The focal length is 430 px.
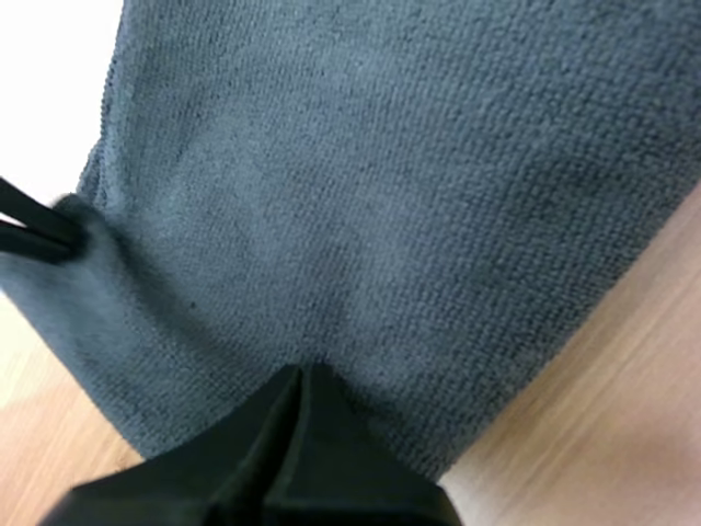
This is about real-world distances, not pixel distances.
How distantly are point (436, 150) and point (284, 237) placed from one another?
4.7cm

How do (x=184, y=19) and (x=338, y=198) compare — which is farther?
(x=184, y=19)

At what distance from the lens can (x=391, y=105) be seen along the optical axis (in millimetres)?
100

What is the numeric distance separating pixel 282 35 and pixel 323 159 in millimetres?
39

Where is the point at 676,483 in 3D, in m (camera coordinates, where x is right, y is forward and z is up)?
(0.074, 0.097, -0.050)

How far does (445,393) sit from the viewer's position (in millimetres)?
95

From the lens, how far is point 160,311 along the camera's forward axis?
13.1 centimetres

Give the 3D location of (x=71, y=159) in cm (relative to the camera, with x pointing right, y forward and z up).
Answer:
(-14.0, 20.9, 5.3)

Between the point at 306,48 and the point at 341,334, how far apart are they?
0.252 feet

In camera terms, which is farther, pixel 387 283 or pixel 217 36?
pixel 217 36

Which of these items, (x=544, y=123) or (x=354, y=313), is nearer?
(x=544, y=123)

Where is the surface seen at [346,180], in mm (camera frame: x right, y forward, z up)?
(-2, 109, 22)

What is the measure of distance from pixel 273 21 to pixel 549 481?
14.4cm

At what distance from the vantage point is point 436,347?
95 millimetres

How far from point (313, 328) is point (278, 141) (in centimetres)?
5.2

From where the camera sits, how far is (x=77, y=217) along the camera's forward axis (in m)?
0.146

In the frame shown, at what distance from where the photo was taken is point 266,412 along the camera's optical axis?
0.082m

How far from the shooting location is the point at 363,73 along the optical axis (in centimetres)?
10.4

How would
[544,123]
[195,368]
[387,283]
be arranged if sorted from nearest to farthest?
[544,123] → [387,283] → [195,368]

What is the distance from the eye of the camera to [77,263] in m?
0.138

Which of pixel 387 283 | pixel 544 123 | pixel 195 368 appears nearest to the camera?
pixel 544 123

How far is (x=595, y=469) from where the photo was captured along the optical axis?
0.104 m

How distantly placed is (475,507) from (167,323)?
10.3 centimetres
